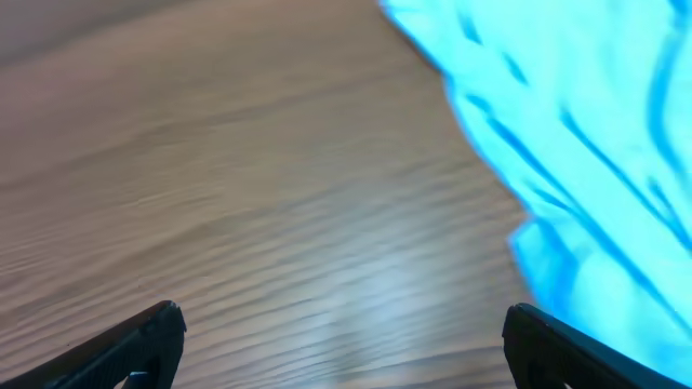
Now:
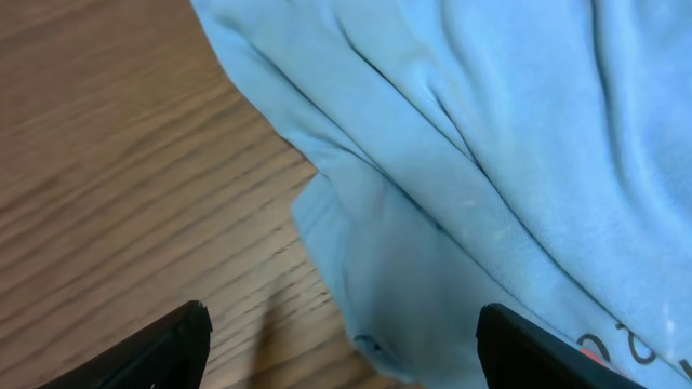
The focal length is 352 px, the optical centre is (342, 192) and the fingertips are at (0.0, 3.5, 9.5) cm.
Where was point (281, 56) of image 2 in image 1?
[518, 131]
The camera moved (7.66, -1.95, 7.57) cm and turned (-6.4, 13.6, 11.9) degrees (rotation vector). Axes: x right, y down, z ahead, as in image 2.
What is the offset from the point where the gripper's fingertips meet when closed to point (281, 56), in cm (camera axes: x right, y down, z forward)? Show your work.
Same point in image 1: (518, 131)
Lens distortion: small
With the camera's turn undone = (518, 131) rotated by (6.4, -13.6, -11.9) degrees = (408, 71)
Parallax in x = 408 - 281 = 127 px
Pixels from centre = 408 - 342 = 66 px
Depth = (focal length · move right - pixels from centre · move ahead) / parallax = (352 · 7.66 - 66 · 7.57) / 127 = (2696.32 - 499.62) / 127 = 2196.7 / 127 = 17.3 cm
Right of the camera = (x - centre x) · depth / focal length = (281 - 342) · 17.3 / 352 = -3.0 cm
Down from the camera = (y - centre y) · depth / focal length = (56 - 192) · 17.3 / 352 = -6.7 cm
Offset = (right, down, depth) - fingertips = (-3.0, -6.7, 17.3) - (0.0, 3.5, 9.5) = (-3.0, -10.2, 7.8) cm
Between the fingers? no
